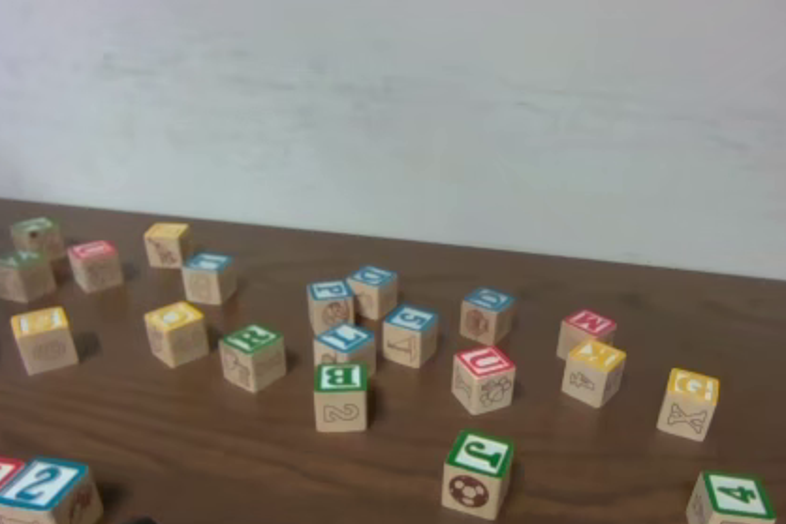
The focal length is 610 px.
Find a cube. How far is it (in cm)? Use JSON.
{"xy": [478, 462], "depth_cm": 31.3}
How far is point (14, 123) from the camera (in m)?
0.618
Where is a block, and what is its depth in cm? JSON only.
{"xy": [730, 513], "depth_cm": 29.3}
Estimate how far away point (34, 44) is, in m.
0.576
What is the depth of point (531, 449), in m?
0.369
